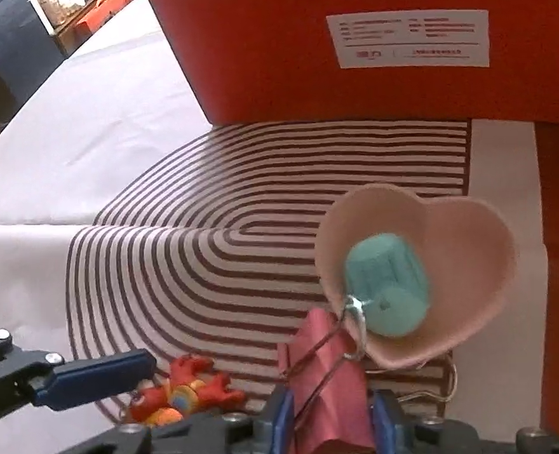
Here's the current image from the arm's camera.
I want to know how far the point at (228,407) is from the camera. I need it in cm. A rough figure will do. It's roughly 18 cm from the lens.
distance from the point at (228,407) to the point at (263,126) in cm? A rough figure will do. Somewhere around 19 cm.
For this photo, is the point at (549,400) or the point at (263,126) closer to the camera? The nearer one is the point at (549,400).
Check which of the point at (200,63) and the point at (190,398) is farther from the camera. It would be the point at (200,63).
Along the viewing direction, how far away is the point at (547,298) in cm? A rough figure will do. It's 17 cm away.
